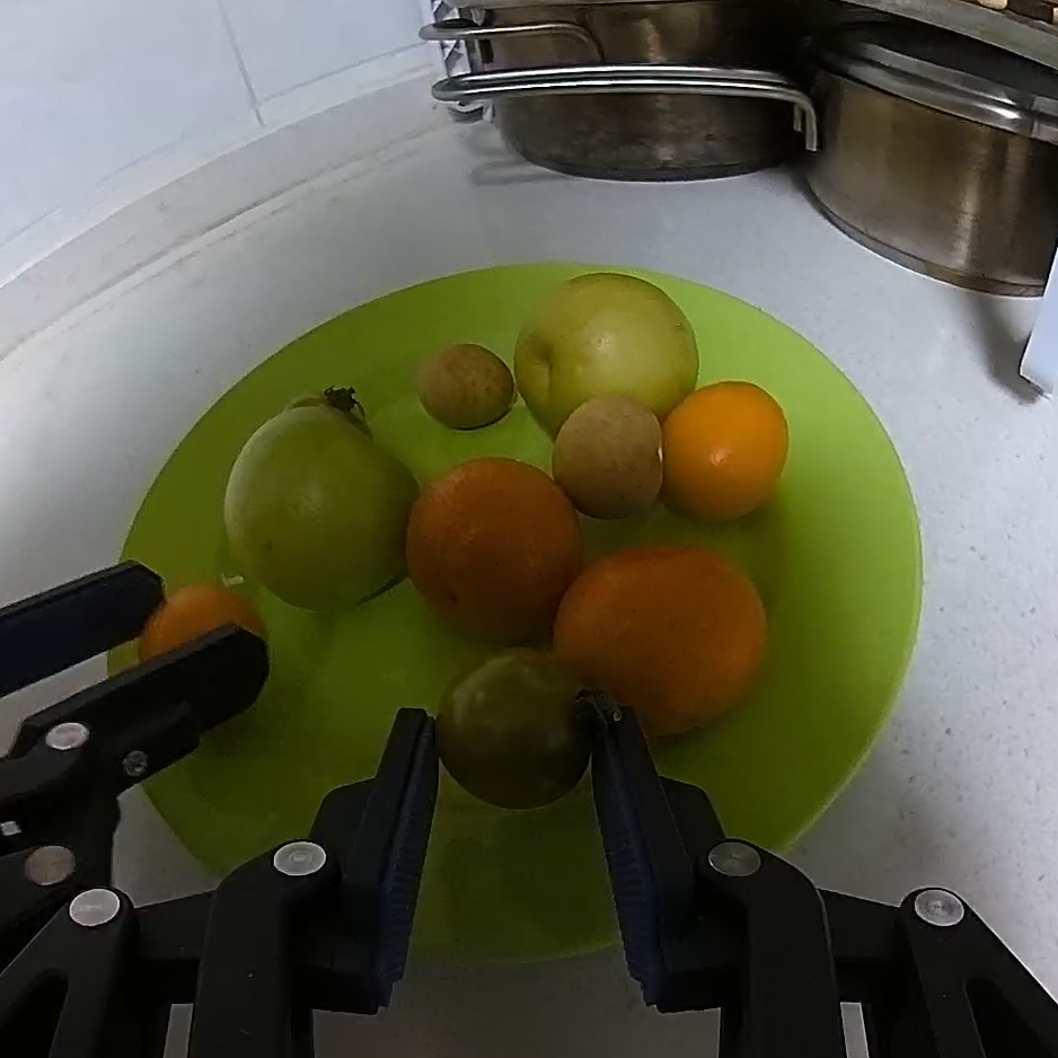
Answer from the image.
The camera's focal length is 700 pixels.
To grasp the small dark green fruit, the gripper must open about 25 mm.
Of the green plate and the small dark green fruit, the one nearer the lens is the small dark green fruit.
